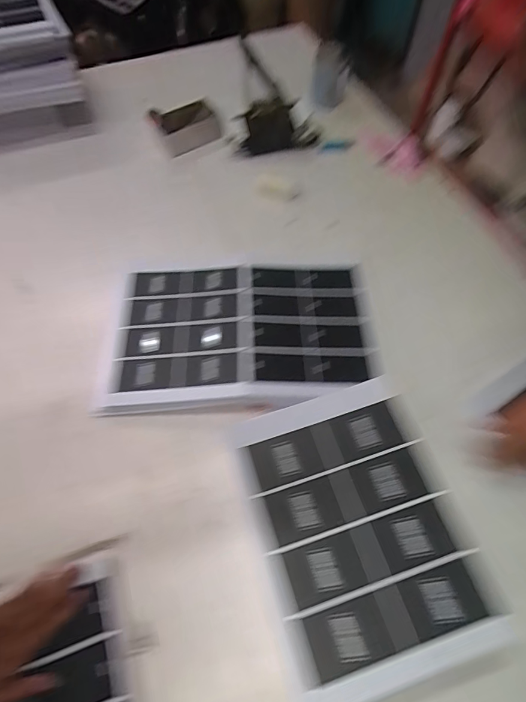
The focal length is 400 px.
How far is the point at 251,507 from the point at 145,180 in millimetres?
889

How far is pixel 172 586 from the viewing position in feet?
1.818

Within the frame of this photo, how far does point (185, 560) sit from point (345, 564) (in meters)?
0.236

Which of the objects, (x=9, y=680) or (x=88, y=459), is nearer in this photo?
(x=9, y=680)

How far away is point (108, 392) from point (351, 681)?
1.712 feet

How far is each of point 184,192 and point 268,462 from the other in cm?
81.3

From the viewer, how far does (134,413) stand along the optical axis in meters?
0.677

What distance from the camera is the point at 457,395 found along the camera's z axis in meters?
0.695

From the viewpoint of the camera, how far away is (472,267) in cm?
80.2

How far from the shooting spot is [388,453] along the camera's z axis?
52.6cm

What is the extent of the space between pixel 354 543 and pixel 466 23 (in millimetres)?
1918

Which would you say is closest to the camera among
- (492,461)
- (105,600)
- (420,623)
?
(420,623)

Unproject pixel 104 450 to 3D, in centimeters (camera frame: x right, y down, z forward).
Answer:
(-26.7, 16.7, 67.0)

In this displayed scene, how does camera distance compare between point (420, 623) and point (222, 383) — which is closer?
point (420, 623)

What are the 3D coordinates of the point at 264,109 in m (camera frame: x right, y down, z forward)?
(0.004, -0.627, 1.035)

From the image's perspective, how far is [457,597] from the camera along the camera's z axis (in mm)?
444

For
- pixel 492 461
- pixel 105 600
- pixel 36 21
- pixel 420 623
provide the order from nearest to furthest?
pixel 420 623 → pixel 105 600 → pixel 492 461 → pixel 36 21

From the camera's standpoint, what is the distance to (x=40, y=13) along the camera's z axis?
886 millimetres

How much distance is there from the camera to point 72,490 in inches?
25.37

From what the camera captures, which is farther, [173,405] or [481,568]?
[173,405]

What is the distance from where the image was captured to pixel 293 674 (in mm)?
503

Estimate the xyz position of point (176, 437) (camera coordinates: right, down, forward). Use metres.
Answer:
(-0.145, 0.145, 0.666)

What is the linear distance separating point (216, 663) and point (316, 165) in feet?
3.277
